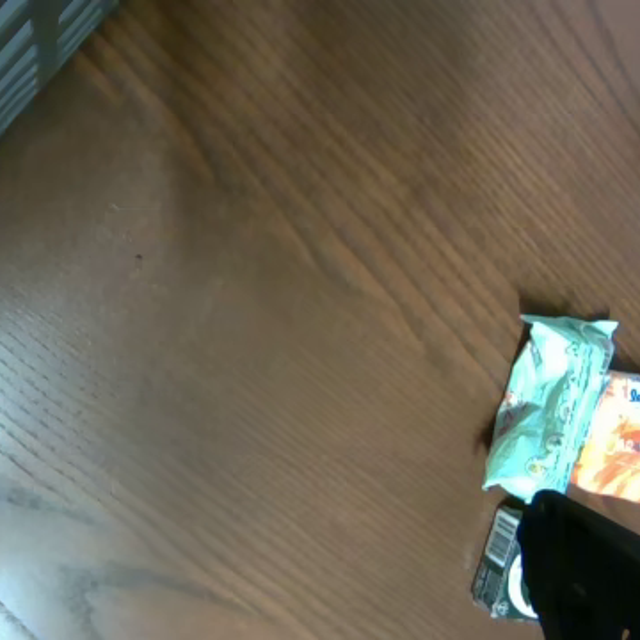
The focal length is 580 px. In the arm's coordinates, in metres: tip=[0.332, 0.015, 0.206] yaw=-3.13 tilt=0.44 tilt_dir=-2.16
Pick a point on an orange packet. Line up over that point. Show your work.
Orange packet: pixel (637, 409)
Where the gripper would land: (130, 345)
Gap right in the image ≈ 0.301 m
Gap up in the image ≈ -0.043 m
Image right, in the arm's axes = (cos(yaw), sin(yaw)) = (cos(-3.13), sin(-3.13)) = (-1.000, -0.012)
Image up, in the arm's axes = (-sin(yaw), cos(yaw)) = (0.012, -1.000)
Move = gap right · image right + gap up · image up = 0.301 · (-1.000, -0.012) + (-0.043) · (0.012, -1.000) = (-0.302, 0.039) m
Goal = tip + move = (0.332, 0.015) + (-0.302, 0.039) = (0.030, 0.054) m
Length of the move = √((-0.302)² + 0.039²) = 0.305 m
Lined up before the move (within 0.02 m)? 0.305 ≥ 0.02, so no
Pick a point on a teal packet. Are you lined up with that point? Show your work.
Teal packet: pixel (555, 390)
Where the gripper would land: (130, 345)
Gap right in the image ≈ 0.239 m
Gap up in the image ≈ -0.029 m
Image right, in the arm's axes = (cos(yaw), sin(yaw)) = (cos(-3.13), sin(-3.13)) = (-1.000, -0.012)
Image up, in the arm's axes = (-sin(yaw), cos(yaw)) = (0.012, -1.000)
Move = gap right · image right + gap up · image up = 0.239 · (-1.000, -0.012) + (-0.029) · (0.012, -1.000) = (-0.239, 0.026) m
Goal = tip + move = (0.332, 0.015) + (-0.239, 0.026) = (0.093, 0.041) m
Length of the move = √((-0.239)² + 0.026²) = 0.240 m
Lined up (within 0.02 m)? 0.240 ≥ 0.02, so no
